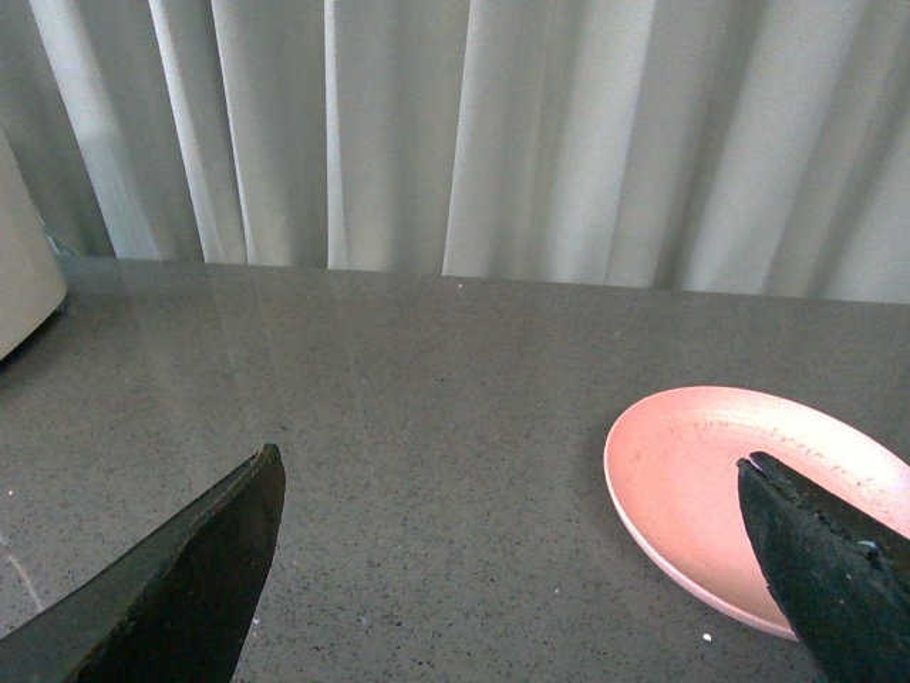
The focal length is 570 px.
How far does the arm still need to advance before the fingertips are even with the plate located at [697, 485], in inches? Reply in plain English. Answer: Ignoring sideways offset, the plate located at [697, 485] is ahead of the fingertips along the tool axis by 9.3 inches.
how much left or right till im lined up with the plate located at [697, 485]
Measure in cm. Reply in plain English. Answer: The arm's lateral step to align the jaws with the plate located at [697, 485] is 17.3 centimetres to the right.
